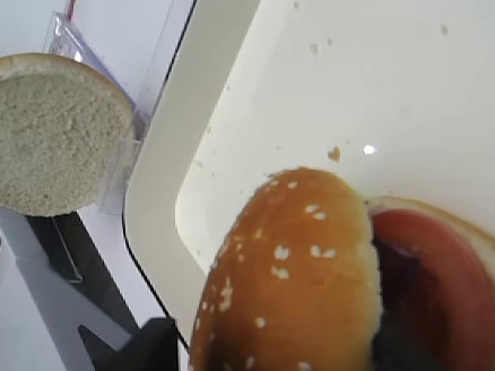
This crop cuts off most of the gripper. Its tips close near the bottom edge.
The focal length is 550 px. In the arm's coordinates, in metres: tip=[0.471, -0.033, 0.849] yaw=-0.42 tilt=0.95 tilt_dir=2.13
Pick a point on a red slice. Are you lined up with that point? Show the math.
Red slice: at (441, 293)
Spot straight below the gripper: (272, 362)
Error right in the image ~ 0.011 m
Error up in the image ~ 0.014 m
Image right, in the arm's axes = (cos(yaw), sin(yaw)) = (cos(-0.42), sin(-0.42)) = (0.913, -0.408)
Image up, in the arm's axes = (-sin(yaw), cos(yaw)) = (0.408, 0.913)
Move = error right * image right + error up * image up = 0.011 * (0.913, -0.408) + 0.014 * (0.408, 0.913) = (0.016, 0.008) m
Target = tip + move = (0.471, -0.033) + (0.016, 0.008) = (0.487, -0.025) m
Distance to move = sqrt(0.016**2 + 0.008**2) = 0.018 m
Lined up (within 0.02 m)? 0.018 < 0.02, so yes
